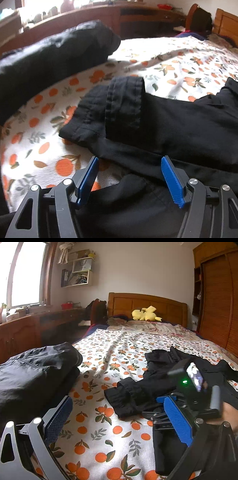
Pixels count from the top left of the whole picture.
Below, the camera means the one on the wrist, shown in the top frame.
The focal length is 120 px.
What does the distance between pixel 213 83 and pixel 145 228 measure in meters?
0.340

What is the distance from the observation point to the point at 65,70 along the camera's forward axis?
0.796ft

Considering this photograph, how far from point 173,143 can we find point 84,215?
11.9 centimetres

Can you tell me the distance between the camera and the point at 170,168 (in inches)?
3.39

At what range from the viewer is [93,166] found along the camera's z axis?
101mm

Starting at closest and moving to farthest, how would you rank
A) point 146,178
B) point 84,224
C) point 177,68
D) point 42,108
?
point 84,224
point 146,178
point 42,108
point 177,68

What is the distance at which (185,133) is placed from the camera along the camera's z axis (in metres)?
0.124

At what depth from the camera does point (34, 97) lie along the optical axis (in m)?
0.219

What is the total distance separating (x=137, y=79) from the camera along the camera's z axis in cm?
14.4

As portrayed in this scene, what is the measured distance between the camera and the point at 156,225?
0.239 feet

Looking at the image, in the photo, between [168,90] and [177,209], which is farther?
[168,90]

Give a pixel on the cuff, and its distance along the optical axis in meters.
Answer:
(124, 100), 0.131 meters

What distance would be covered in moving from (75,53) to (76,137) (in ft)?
0.659

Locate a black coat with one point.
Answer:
[198,131]

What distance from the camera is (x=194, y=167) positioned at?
0.343 ft

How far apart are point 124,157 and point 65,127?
3.31 inches

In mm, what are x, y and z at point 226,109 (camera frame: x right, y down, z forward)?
(182, -20, 143)

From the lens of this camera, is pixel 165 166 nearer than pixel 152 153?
Yes

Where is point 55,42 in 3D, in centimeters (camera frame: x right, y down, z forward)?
(-15.4, -18.3, 21.1)
